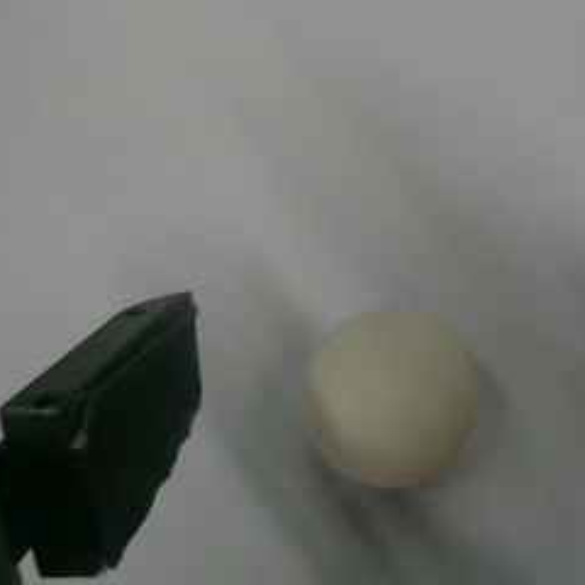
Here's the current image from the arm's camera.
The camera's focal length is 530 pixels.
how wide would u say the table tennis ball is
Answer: Approx. 3.7 cm.
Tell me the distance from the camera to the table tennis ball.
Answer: Approx. 11.1 cm.
